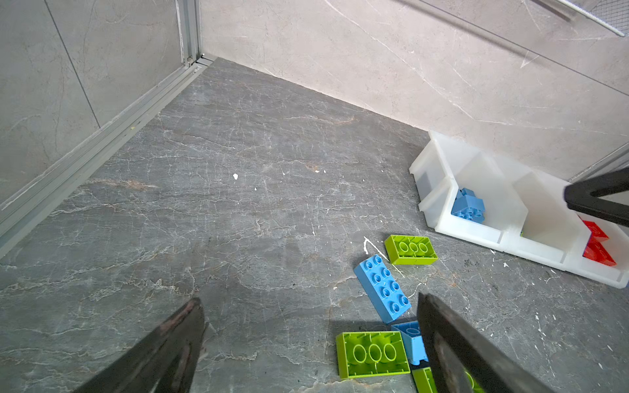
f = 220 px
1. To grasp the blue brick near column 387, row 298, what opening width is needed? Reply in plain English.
I'd say 3.5 centimeters.
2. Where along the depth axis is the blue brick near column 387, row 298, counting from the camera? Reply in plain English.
Looks like 24.3 centimeters.
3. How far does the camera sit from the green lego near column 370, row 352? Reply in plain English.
Depth: 21.4 centimeters.
